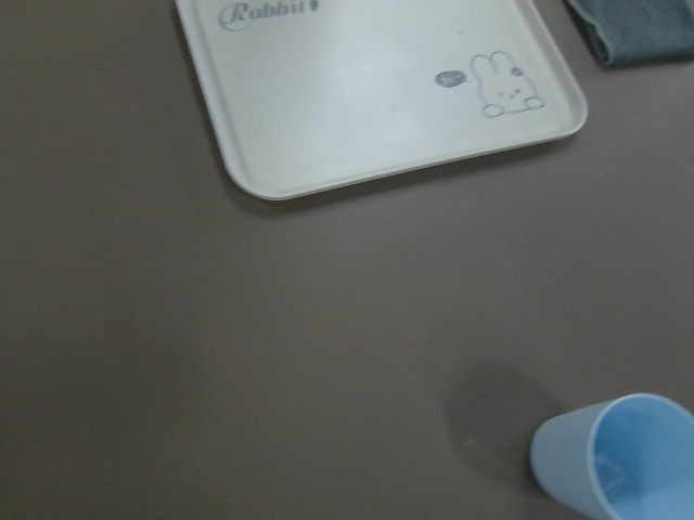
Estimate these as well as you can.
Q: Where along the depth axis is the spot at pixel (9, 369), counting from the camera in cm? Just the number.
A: 30.6
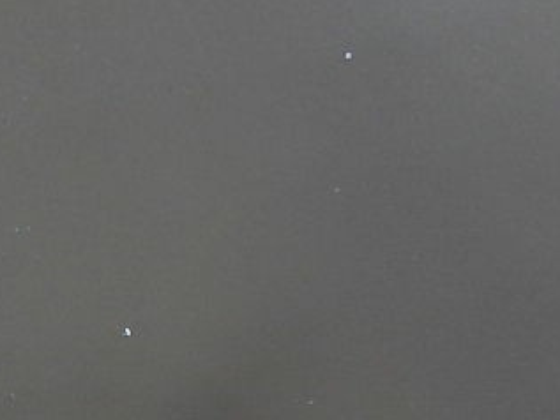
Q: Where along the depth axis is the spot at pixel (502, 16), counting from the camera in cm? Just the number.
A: 37.4
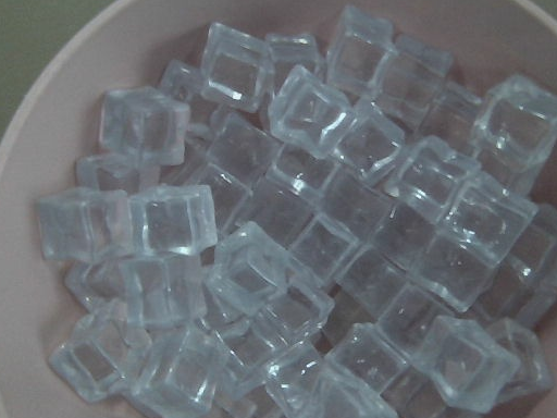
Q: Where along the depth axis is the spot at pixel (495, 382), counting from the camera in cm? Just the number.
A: 16.0
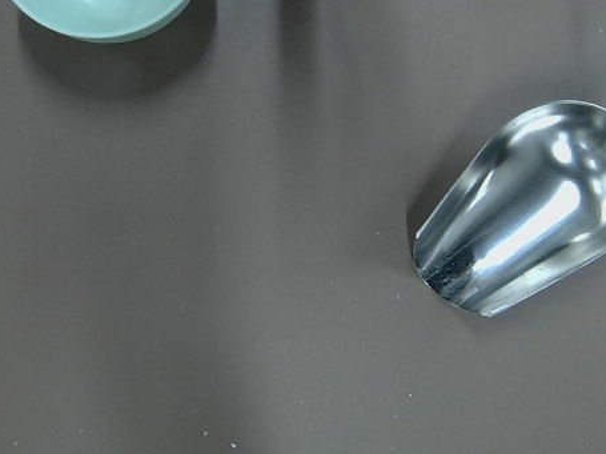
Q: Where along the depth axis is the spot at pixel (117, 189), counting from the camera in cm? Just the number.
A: 40.4
